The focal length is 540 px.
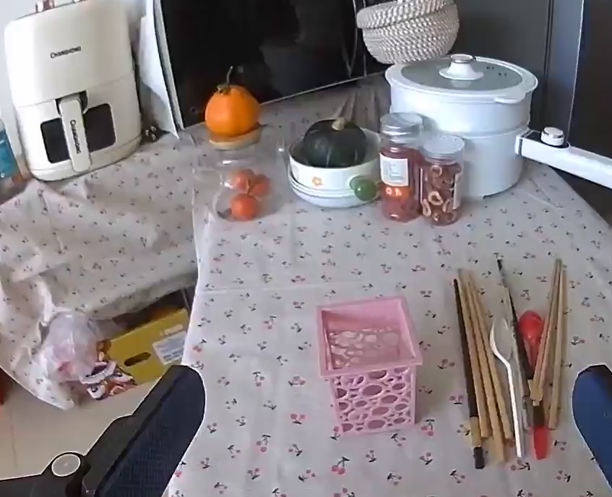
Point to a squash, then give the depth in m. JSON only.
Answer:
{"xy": [334, 142], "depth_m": 0.648}

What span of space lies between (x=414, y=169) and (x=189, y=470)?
0.46 metres

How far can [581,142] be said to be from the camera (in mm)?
773

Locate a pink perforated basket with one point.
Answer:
(371, 365)

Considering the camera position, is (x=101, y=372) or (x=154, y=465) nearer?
(x=154, y=465)

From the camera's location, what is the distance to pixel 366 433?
374mm

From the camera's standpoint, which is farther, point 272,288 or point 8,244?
point 8,244

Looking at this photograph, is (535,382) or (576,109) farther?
(576,109)

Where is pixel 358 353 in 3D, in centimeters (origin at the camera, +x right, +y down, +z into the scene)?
(4.7, 9.8, 40.4)

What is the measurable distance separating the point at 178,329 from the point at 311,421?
0.49 meters

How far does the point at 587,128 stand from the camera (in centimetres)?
76.4

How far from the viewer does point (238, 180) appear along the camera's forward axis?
2.378 ft

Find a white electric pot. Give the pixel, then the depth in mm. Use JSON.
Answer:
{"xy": [463, 116], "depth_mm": 555}

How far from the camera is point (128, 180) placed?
28.96 inches

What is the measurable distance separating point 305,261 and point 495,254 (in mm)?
251

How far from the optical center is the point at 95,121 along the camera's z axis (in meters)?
0.67

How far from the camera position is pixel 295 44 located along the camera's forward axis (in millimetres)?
729

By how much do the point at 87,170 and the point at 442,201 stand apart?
1.922 ft

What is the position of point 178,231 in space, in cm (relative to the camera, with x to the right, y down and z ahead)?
(-24.1, -3.1, 81.5)

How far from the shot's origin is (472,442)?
1.129 feet
